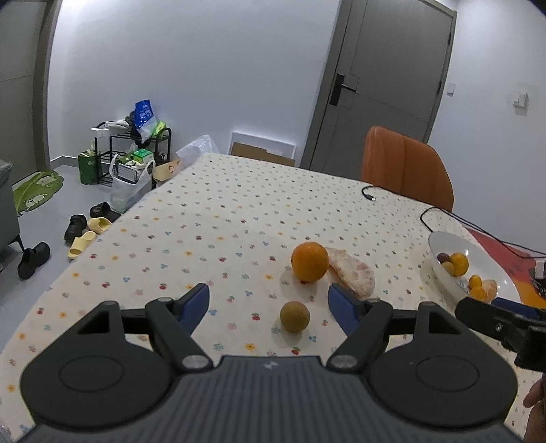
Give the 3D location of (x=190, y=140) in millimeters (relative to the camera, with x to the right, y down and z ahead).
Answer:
(-612, -662, 1785)

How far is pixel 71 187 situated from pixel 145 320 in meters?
2.336

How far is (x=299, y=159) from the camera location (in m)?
1.801

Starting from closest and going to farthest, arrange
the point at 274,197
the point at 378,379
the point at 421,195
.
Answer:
the point at 378,379 < the point at 274,197 < the point at 421,195

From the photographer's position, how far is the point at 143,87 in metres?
1.578

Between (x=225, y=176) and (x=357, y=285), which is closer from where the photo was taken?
(x=357, y=285)

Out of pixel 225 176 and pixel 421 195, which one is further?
pixel 421 195

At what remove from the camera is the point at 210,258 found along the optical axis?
0.273 m

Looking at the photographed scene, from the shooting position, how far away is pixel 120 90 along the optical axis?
1586 mm

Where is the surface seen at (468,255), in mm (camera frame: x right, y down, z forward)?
(368, 51, 368)

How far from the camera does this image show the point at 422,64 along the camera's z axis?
1322 millimetres

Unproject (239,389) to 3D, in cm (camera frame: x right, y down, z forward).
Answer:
(-0.7, 3.7, 4.9)

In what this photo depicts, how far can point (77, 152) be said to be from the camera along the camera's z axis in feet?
6.119

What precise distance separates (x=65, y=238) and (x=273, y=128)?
61.68 inches

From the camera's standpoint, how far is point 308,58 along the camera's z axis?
4.714ft

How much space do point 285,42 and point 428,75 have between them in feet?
3.509

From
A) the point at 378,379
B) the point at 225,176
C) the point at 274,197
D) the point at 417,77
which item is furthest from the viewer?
the point at 417,77

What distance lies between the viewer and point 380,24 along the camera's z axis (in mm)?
1225

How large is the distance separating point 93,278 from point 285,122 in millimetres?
1703

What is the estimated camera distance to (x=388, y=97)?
149.9 cm

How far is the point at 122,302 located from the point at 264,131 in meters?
1.710

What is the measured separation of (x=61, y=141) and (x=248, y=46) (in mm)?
2038

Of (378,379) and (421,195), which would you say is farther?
(421,195)
